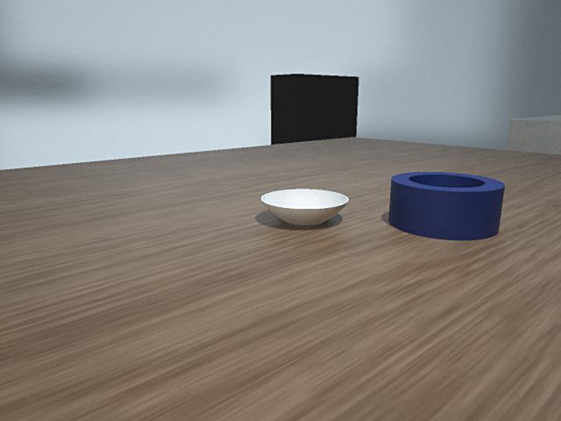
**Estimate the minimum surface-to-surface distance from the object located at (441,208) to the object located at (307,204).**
~5 centimeters

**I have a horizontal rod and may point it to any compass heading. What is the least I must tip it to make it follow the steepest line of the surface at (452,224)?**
~90 deg

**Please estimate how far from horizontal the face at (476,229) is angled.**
~90 deg

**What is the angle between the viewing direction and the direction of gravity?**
~75 deg

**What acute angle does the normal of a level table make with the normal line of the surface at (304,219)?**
~41 deg

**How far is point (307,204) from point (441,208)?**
~16 centimeters

